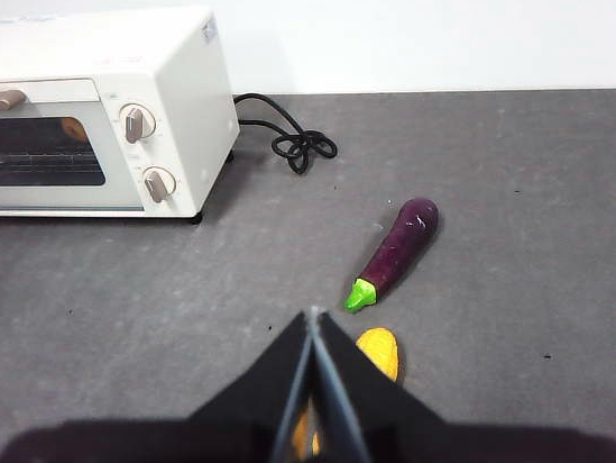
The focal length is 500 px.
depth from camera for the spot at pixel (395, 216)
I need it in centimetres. Looks like 59.9 centimetres.
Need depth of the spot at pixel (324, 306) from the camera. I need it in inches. Close to 19.7 inches.
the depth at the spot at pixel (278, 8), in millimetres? Its depth is about 801 millimetres.
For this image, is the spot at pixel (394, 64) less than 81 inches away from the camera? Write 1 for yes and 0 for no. 1
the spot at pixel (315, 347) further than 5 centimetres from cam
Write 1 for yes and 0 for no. 1
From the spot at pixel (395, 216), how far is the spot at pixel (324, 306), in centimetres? 16.0 centimetres or so.
